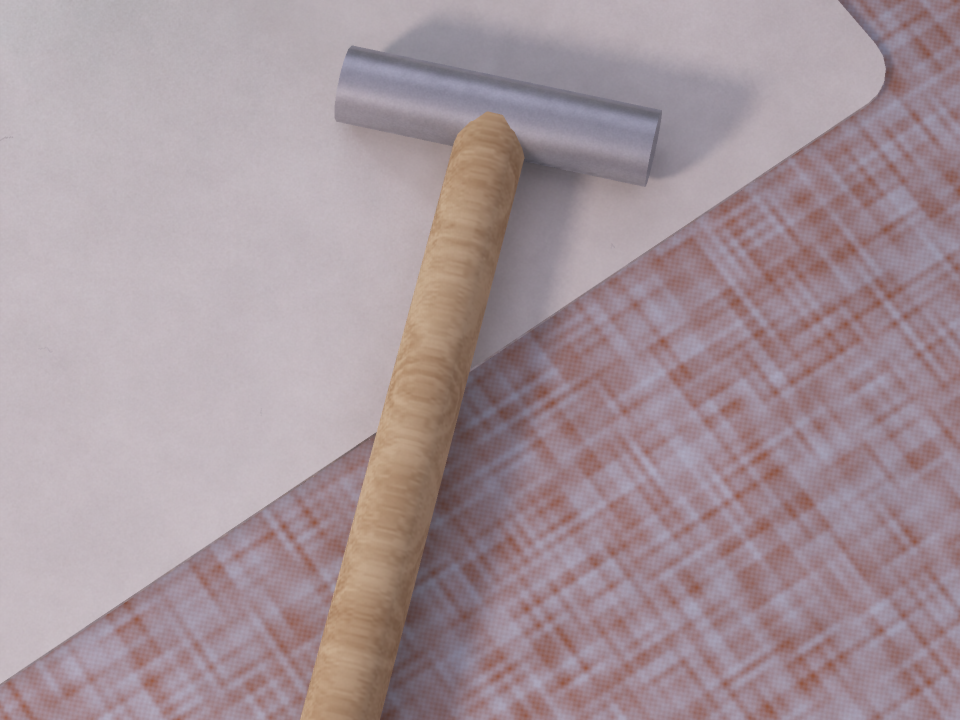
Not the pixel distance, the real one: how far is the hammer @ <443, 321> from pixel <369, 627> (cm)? Roughly 10.9 centimeters.
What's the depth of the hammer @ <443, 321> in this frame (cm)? About 111.7 centimeters.
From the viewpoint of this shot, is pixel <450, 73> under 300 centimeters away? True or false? True.
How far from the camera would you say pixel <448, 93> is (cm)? The depth is 114.8 centimeters.
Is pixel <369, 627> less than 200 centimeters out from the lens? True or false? True.
